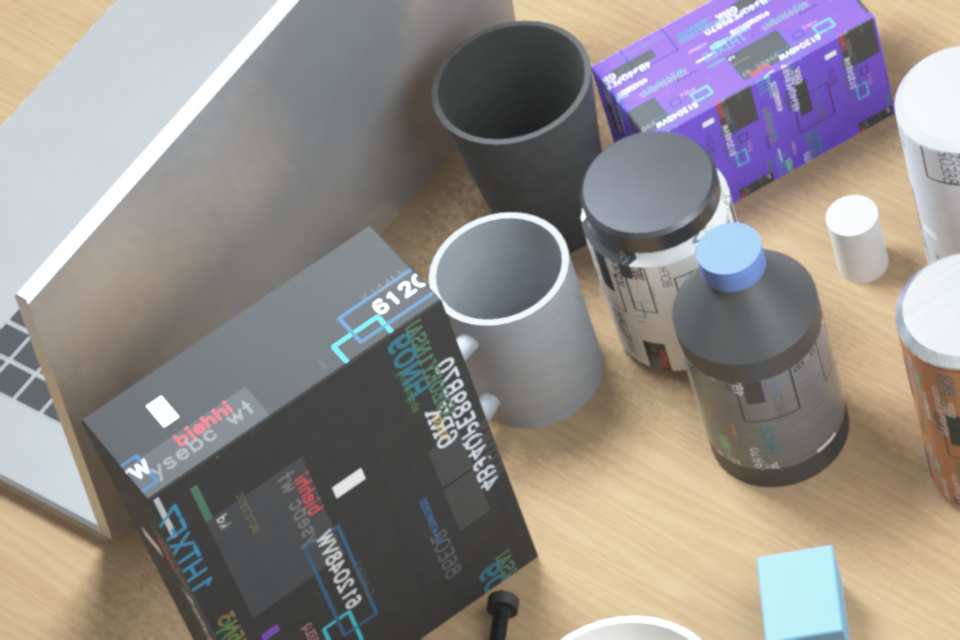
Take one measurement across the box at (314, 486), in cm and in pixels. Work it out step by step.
Actual size ~ 17.2 cm
Endpoints: (166, 586), (471, 381)
Size in pixels = sqrt((471 - 166)**2 + (586 - 381)**2) = 367 px
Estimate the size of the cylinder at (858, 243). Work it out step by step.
Actual size ~ 4.5 cm
Endpoints: (847, 196), (868, 281)
Size in pixels = sqrt((868 - 847)**2 + (281 - 196)**2) = 88 px
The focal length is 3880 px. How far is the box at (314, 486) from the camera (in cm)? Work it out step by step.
Depth = focal length * actual size / size in pixels = 3880 * 17.2 / 367 = 181.8 cm
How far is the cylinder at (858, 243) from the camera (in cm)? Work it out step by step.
Depth = focal length * actual size / size in pixels = 3880 * 4.5 / 88 = 198.4 cm
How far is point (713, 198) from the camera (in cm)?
182.8
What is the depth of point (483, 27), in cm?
198.6
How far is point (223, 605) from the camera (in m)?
1.74
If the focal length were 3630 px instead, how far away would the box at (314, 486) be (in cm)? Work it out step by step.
Depth = focal length * actual size / size in pixels = 3630 * 17.2 / 367 = 170.1 cm
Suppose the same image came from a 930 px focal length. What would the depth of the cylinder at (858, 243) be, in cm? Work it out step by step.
Depth = focal length * actual size / size in pixels = 930 * 4.5 / 88 = 47.6 cm
